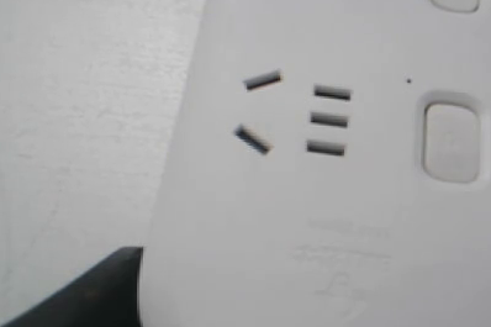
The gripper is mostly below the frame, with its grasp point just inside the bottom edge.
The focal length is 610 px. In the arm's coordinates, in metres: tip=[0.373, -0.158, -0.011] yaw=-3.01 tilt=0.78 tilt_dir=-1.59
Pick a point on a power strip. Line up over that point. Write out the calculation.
Power strip: at (334, 195)
Going straight down, the gripper lands at: (340, 315)
Offset right in the image ~ -0.005 m
Offset up in the image ~ 0.019 m
Image right, in the arm's axes = (cos(yaw), sin(yaw)) = (cos(-3.01), sin(-3.01)) = (-0.991, -0.131)
Image up, in the arm's axes = (-sin(yaw), cos(yaw)) = (0.131, -0.991)
Move = offset right * image right + offset up * image up = -0.005 * (-0.991, -0.131) + 0.019 * (0.131, -0.991) = (0.007, -0.018) m
Target = tip + move = (0.373, -0.158) + (0.007, -0.018) = (0.380, -0.176) m
Length of the move = sqrt(0.007**2 + (-0.018)**2) = 0.019 m
Lined up to begin with (within 0.02 m)? 0.019 < 0.02, so yes
